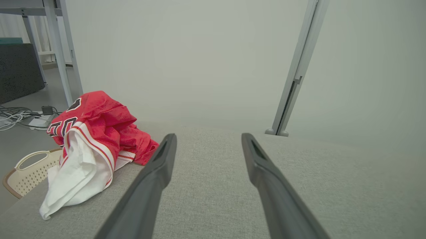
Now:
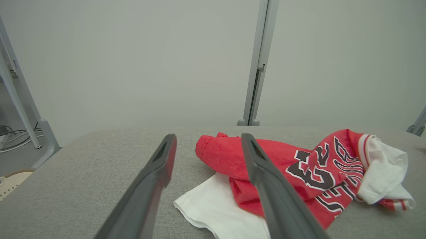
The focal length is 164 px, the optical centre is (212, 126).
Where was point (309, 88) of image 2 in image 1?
[346, 106]
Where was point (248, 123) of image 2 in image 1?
[276, 133]
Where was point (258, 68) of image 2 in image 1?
[294, 80]
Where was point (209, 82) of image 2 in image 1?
[243, 89]
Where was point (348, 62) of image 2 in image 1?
[393, 83]
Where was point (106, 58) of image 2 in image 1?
[152, 57]
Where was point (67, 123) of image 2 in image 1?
hidden
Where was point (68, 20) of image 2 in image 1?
[124, 20]
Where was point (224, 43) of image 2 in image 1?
[263, 53]
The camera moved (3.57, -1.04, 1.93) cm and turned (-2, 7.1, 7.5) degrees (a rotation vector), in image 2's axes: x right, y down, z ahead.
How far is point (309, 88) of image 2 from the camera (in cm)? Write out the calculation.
In image 1: (346, 106)
Lens distortion: small
Without the rotation = (346, 106) rotated by (2, -7.1, -7.5) degrees = (312, 87)
Parallax in x = 312 − 309 = 3 px, too small to triangulate
Estimated depth ≈ 76.4 cm
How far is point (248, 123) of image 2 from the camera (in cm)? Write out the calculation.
In image 1: (276, 133)
Lens distortion: small
Without the rotation = (276, 133) rotated by (2, -7.1, -7.5) degrees = (254, 120)
Parallax in x = 254 − 248 = 6 px, too small to triangulate
Estimated depth ≈ 83.7 cm
